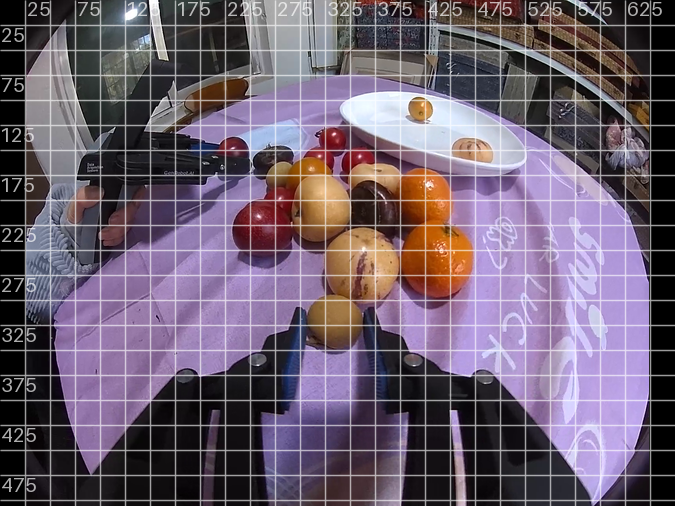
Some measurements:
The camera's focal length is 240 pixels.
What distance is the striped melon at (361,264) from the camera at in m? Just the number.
0.125
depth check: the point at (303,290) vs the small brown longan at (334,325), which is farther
point at (303,290)
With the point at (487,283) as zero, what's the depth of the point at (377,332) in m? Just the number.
-0.049
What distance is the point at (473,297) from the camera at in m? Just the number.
0.139
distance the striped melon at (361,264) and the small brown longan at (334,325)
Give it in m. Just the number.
0.035
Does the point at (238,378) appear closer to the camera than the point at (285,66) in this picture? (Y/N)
Y
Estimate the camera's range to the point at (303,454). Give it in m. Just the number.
0.090
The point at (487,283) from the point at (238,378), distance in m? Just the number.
0.162
